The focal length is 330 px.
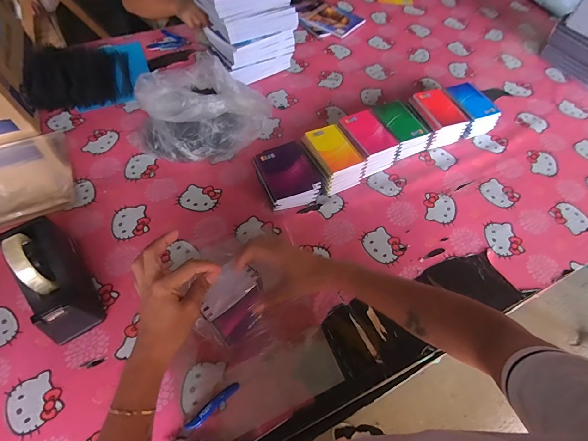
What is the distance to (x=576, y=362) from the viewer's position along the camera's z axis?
0.28m

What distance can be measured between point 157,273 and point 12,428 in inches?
14.05

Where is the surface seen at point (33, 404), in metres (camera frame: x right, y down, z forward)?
(-0.398, 0.282, 0.514)

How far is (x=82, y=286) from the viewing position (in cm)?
58.7

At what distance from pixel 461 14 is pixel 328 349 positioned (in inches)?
52.90

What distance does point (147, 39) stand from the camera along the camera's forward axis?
1112 millimetres

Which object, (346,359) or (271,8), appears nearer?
(346,359)

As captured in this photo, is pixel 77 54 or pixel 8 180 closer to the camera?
pixel 8 180

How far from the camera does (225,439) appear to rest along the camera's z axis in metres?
0.47

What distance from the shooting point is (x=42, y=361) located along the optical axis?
1.806ft

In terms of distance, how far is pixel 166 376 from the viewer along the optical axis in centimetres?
53.4

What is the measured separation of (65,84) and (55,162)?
0.21 m

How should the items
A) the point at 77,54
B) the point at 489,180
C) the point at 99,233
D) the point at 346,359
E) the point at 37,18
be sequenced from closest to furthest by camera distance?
the point at 346,359 < the point at 99,233 < the point at 489,180 < the point at 77,54 < the point at 37,18

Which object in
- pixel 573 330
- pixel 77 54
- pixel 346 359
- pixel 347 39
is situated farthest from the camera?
pixel 573 330

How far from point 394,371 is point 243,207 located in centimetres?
43.5

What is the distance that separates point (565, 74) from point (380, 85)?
0.60 m

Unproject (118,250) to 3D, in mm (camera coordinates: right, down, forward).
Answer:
(-346, 60, 662)

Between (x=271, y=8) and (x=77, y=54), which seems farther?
(x=77, y=54)

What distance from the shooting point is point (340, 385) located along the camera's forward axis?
522 millimetres

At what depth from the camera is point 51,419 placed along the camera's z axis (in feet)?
1.65

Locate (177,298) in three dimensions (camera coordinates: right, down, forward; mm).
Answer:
(-136, 92, 389)

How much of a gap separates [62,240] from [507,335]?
2.339 ft

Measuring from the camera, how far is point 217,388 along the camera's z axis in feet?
1.71
